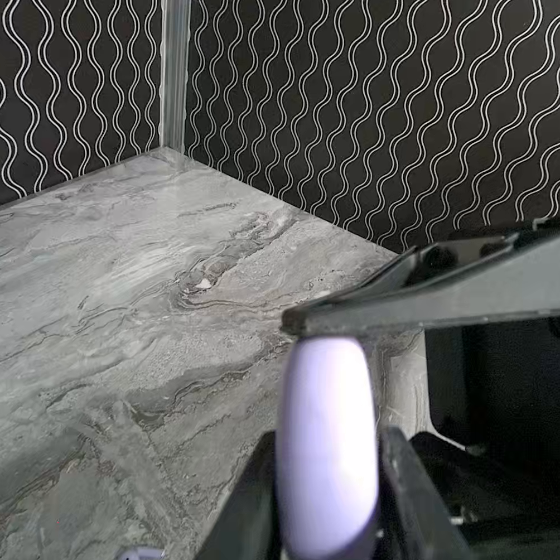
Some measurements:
How close are the fingertips to the lavender charging case located at (326, 479), distance-wise?
A: 4.0 centimeters
B: 2.5 centimeters
Answer: B
